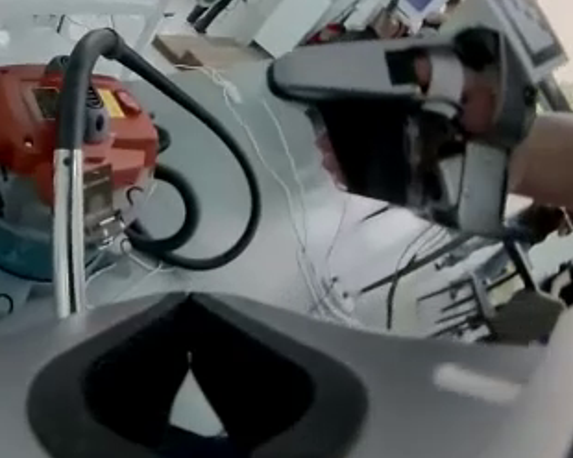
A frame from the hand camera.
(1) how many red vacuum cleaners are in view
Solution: Just one
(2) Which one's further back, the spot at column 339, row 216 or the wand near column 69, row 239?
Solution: the spot at column 339, row 216
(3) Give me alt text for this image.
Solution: Red vacuum with a looping black hose beside a hand-held grey and black device, over a pale floor strewn with cables.
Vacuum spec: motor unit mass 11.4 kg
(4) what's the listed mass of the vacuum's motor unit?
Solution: 11.4 kg
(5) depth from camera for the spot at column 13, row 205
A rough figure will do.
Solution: about 0.21 meters
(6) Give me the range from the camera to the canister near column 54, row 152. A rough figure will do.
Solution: about 0.20 meters
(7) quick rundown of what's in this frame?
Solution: A tilted wrist-camera view of a cluttered room with a red canister vacuum and its black hose on the left, a hand-held grey and black device at upper right, and cables across a pale floor.
